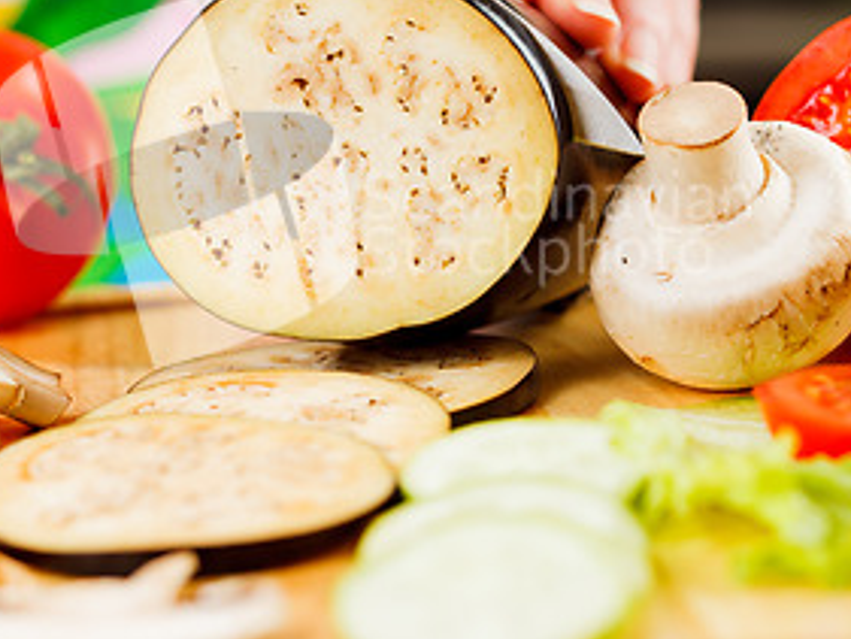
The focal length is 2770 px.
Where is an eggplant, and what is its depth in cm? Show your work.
Position in the image: (364, 158)
Endpoints: (140, 128), (601, 189)
Size in the image = sqrt((601 - 140)**2 + (189 - 128)**2) = 465 px
True size ~ 9.3 cm
Depth = focal length * true size / size in the image = 2770 * 9.3 / 465 = 55.4 cm
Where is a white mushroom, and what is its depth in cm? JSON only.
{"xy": [98, 634], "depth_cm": 42.5}
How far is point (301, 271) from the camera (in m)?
0.558
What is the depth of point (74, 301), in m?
0.658
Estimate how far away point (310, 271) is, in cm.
55.7
